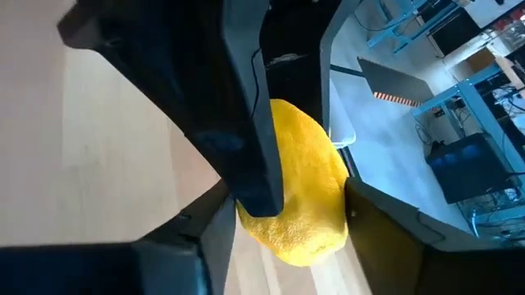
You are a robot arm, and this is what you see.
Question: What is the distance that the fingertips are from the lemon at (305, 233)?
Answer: 19mm

